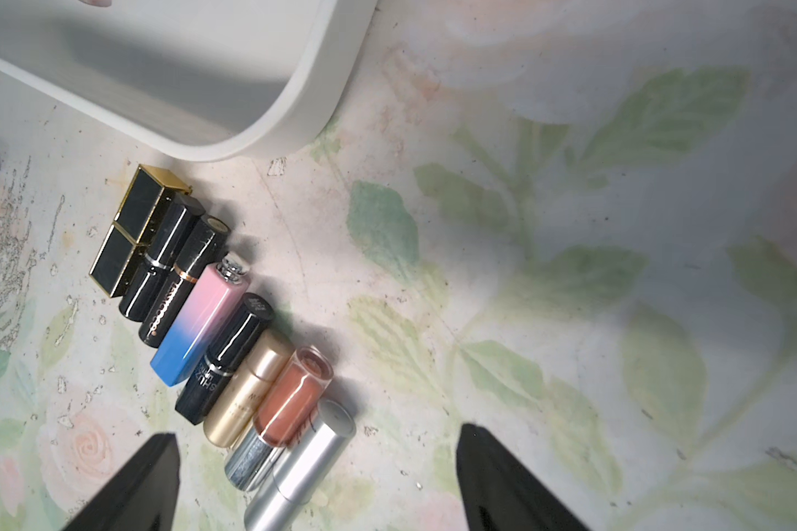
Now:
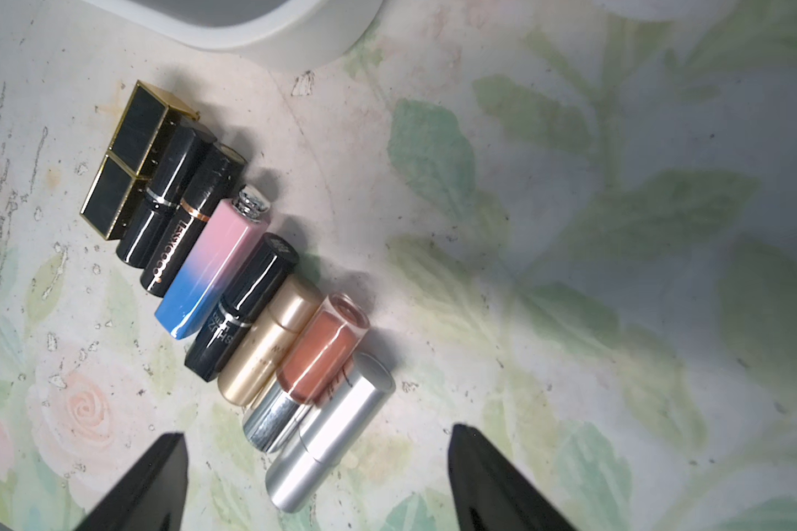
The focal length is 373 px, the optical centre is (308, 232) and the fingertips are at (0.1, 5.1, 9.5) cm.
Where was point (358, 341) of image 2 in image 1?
[322, 390]
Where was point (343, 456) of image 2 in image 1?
[311, 495]
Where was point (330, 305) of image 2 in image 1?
[298, 358]
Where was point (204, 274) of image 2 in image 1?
[192, 328]
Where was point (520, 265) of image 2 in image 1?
[459, 324]
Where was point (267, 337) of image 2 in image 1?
[244, 386]
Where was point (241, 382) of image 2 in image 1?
[223, 425]
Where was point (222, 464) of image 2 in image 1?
[209, 501]
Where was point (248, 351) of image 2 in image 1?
[229, 397]
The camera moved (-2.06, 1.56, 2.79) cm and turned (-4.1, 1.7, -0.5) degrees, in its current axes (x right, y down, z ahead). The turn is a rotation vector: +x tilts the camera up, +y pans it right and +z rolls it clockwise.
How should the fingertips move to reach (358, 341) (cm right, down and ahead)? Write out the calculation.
In image 1: (322, 390)
Lens distortion: small
With the camera's turn undone = (322, 390) rotated by (4.1, -1.7, 0.5) degrees = (309, 359)
Parallax in x = 309 - 358 = -49 px
Pixels from centre = 309 - 308 = 1 px
Depth = (focal length × move right - pixels from centre × move ahead) / parallax = (373 × (-2.06) - 1 × 2.79) / (-49) = (-768.38 - 2.79) / (-49) = -771.17 / (-49) = 15.7 cm
Right of the camera ≈ 2.1 cm
Down from the camera ≈ 4.2 cm
Offset = (right, down, depth) - fingertips = (2.1, 4.2, 15.7) - (0.1, 5.1, 9.5) = (2.0, -0.9, 6.2) cm
Would closing now pinch that exact spot? no
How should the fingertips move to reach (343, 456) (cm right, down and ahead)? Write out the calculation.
In image 1: (311, 495)
Lens distortion: small
With the camera's turn undone = (311, 495) rotated by (4.1, -1.7, 0.5) degrees = (298, 457)
Parallax in x = 298 - 343 = -45 px
Pixels from centre = 298 - 308 = -10 px
Depth = (focal length × move right - pixels from centre × move ahead) / parallax = (373 × (-2.06) - (-10) × 2.79) / (-45) = (-768.38 - (-27.9)) / (-45) = -740.48 / (-45) = 16.5 cm
Right of the camera ≈ 1.5 cm
Down from the camera ≈ 9.3 cm
Offset = (right, down, depth) - fingertips = (1.5, 9.3, 16.5) - (0.1, 5.1, 9.5) = (1.4, 4.2, 7.0) cm
Would closing now pinch that exact spot? no
